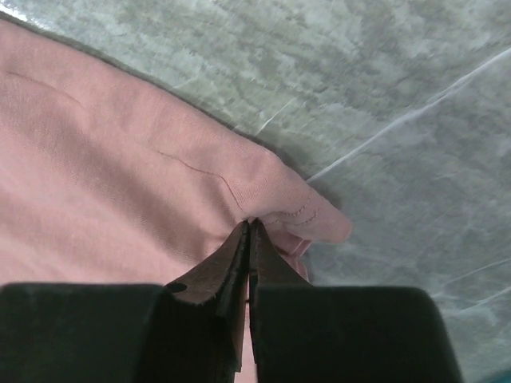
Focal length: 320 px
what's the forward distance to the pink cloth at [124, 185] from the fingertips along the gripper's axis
About 0.9 cm

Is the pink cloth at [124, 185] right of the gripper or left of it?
Left

